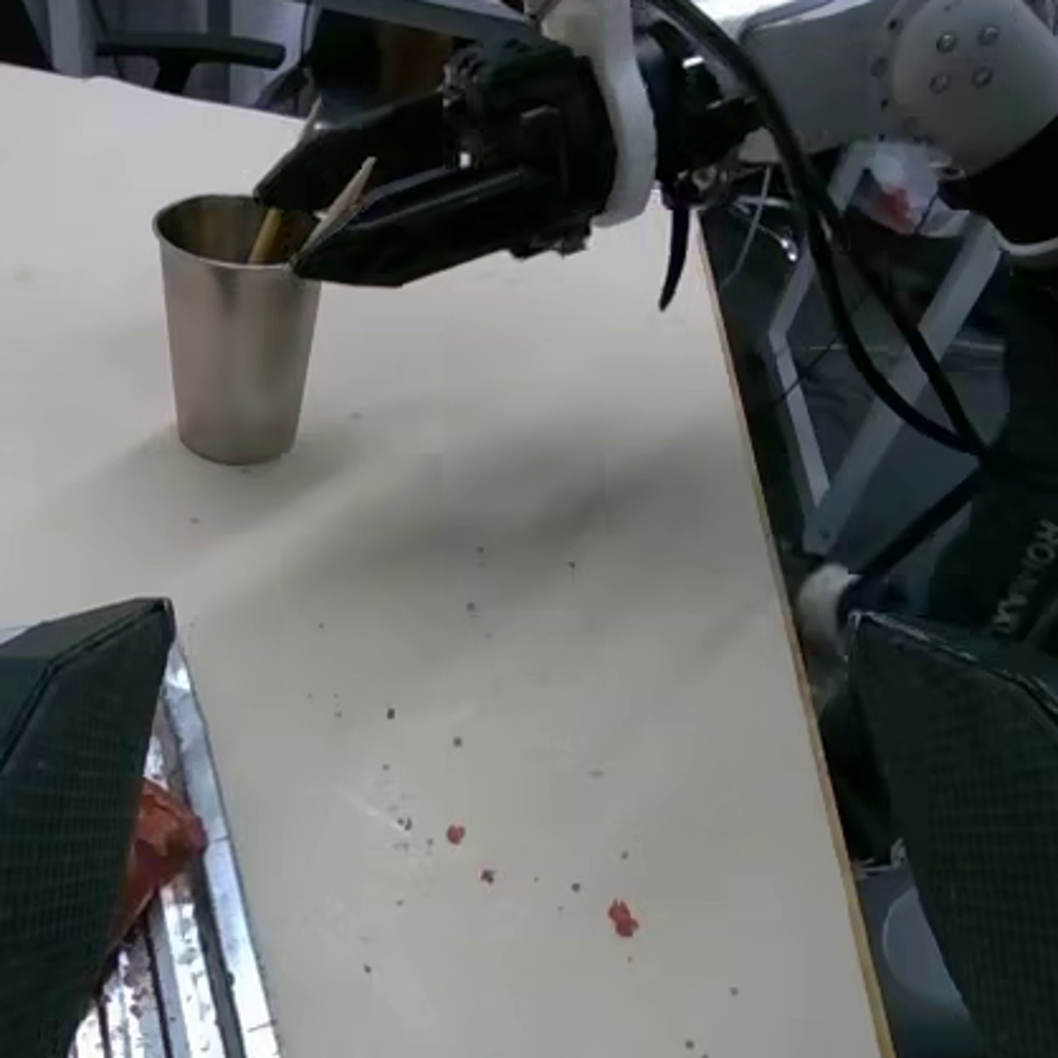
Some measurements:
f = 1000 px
If you kept only the pixel columns with index above width / 2, would the metal cup still be visible?
Answer: no
Splitting the photo down the middle, which half would be safe to throw away if the metal cup is needed, left or right?
Answer: right
